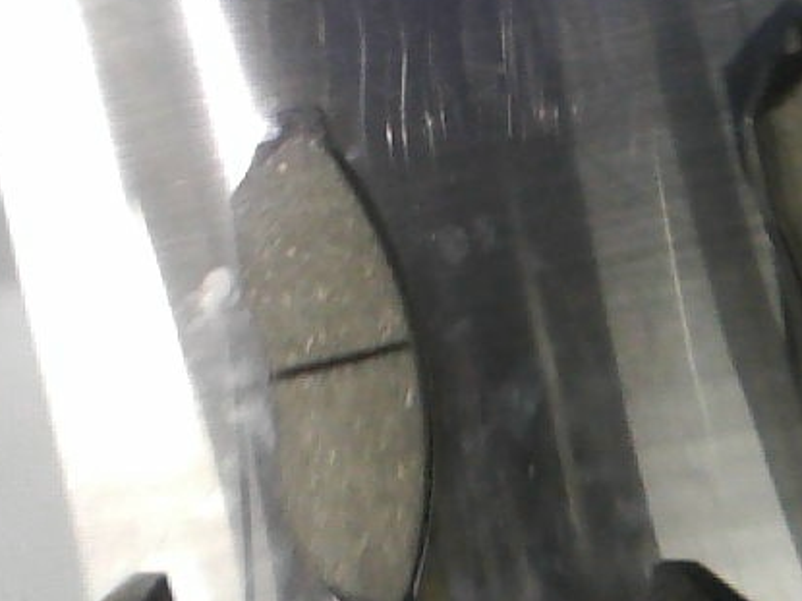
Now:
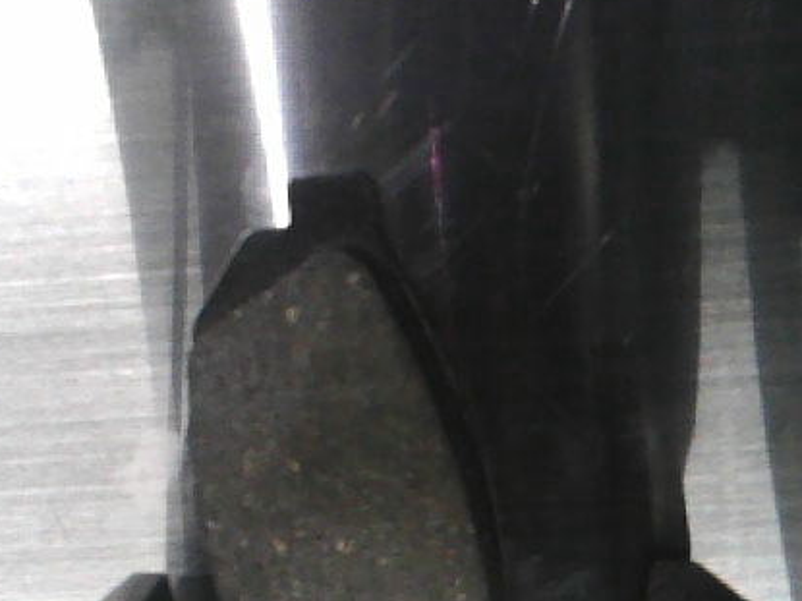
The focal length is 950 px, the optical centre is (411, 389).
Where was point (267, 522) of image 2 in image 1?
[279, 286]
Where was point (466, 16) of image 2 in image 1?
[360, 14]
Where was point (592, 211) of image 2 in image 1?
[440, 105]
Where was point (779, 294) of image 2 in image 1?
[549, 136]
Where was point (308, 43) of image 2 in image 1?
[280, 39]
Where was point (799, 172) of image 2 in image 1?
[545, 69]
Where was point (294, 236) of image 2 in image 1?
[281, 136]
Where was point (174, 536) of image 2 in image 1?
[228, 330]
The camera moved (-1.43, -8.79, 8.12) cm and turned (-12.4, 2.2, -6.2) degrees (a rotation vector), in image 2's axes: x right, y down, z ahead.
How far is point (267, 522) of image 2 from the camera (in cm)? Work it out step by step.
Match in image 1: (279, 286)
Lens distortion: small
With the camera's turn undone = (279, 286) rotated by (12.4, -2.2, 6.2) degrees = (258, 52)
Disparity in y = 52 - 522 = -470 px
Pixels from centre = 52 - 389 = -337 px
Depth = (focal length · move down - pixels from centre · move ahead) / disparity = (950 · (-8.79) - (-337) · 8.12) / (-470) = (-8350.5 - (-2736.44)) / (-470) = -5614.06 / (-470) = 11.9 cm
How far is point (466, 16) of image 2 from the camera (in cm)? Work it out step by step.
Match in image 1: (360, 14)
Lens distortion: small
With the camera's turn undone = (360, 14) rotated by (12.4, -2.2, 6.2) degrees = (373, -257)
Disparity in y = -257 - 16 = -273 px
Pixels from centre = -257 - 389 = -646 px
Depth = (focal length · move down - pixels from centre · move ahead) / disparity = (950 · (-8.79) - (-646) · 8.12) / (-273) = (-8350.5 - (-5245.52)) / (-273) = -3104.98 / (-273) = 11.4 cm
